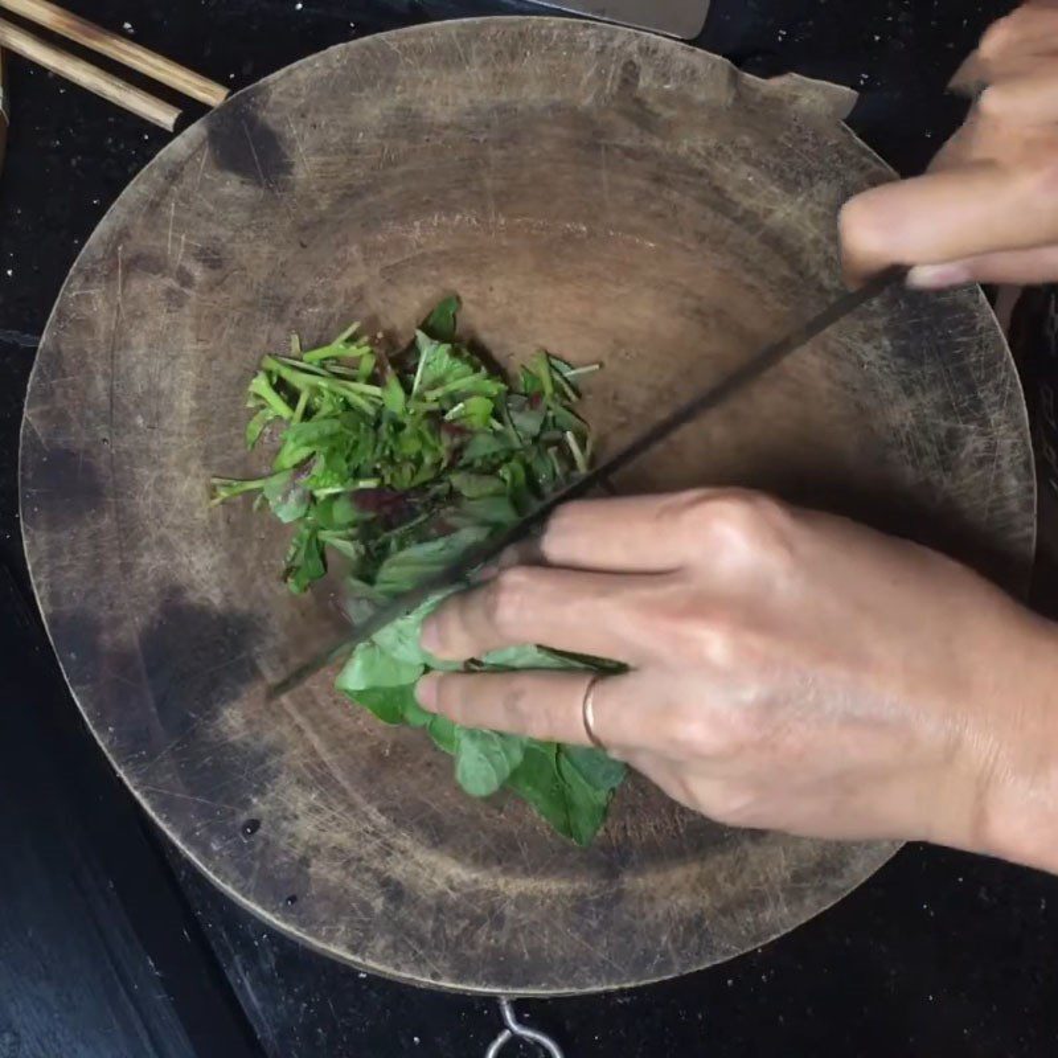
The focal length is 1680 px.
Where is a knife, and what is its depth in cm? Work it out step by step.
Pixel: (599, 474)
Edges: (266, 696), (901, 267)
Apparent size = sqrt((901 - 266)**2 + (696 - 267)**2) = 766 px
Real size ~ 21.5 cm
Depth = focal length * real size / apparent size = 1680 * 21.5 / 766 = 47.2 cm
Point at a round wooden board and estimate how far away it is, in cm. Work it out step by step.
Pixel: (537, 257)
Edges: (220, 884), (712, 58)
Apparent size = sqrt((712 - 220)**2 + (884 - 58)**2) = 961 px
Real size ~ 27.2 cm
Depth = focal length * real size / apparent size = 1680 * 27.2 / 961 = 47.6 cm
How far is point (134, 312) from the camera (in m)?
0.458
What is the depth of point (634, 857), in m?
0.484
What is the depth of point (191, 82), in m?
0.530
